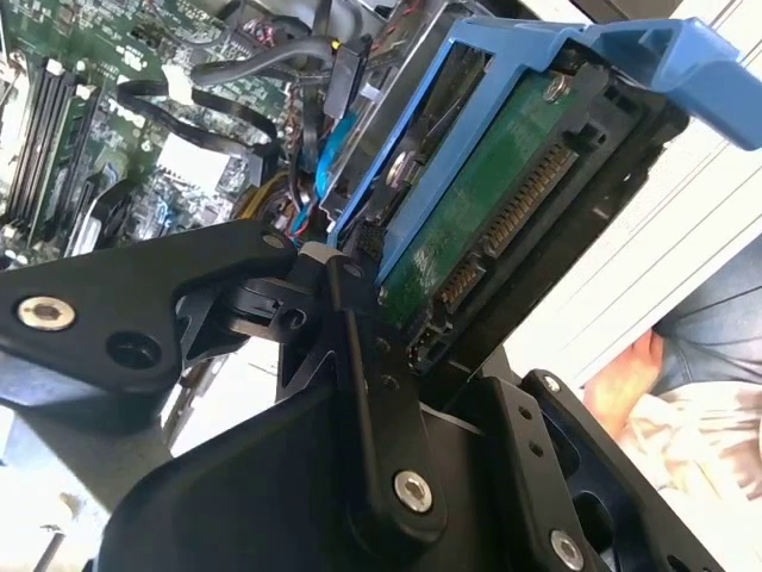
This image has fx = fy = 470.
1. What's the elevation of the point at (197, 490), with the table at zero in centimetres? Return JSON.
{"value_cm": 32.1}
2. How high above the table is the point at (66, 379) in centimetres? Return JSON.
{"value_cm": 31.1}
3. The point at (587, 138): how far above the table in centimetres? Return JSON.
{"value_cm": 27.3}
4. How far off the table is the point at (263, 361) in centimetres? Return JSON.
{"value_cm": 14.7}
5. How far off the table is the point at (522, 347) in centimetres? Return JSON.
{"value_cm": 0.0}
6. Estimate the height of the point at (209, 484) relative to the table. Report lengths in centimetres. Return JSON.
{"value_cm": 32.0}
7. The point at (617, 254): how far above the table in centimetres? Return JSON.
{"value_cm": 0.0}
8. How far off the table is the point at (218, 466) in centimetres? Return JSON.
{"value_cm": 31.7}
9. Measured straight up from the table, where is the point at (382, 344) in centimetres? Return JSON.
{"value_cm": 28.6}
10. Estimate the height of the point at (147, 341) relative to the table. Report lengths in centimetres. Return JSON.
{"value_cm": 30.1}
